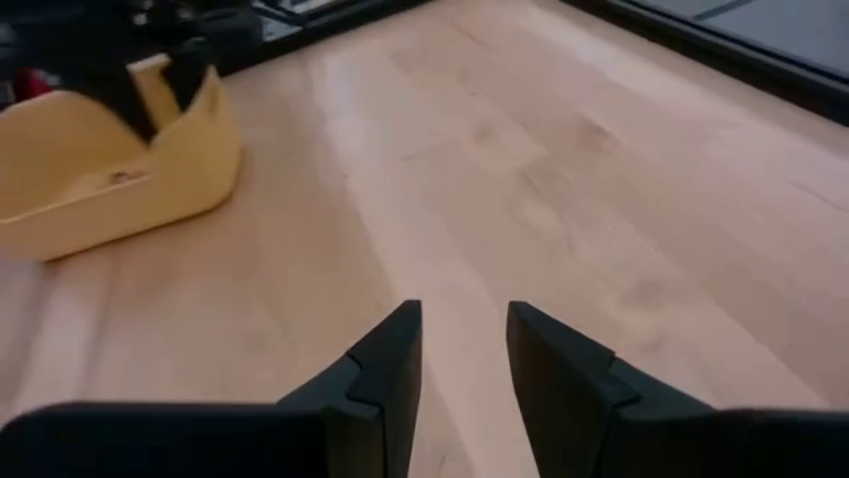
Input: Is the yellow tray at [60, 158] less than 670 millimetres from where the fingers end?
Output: Yes.
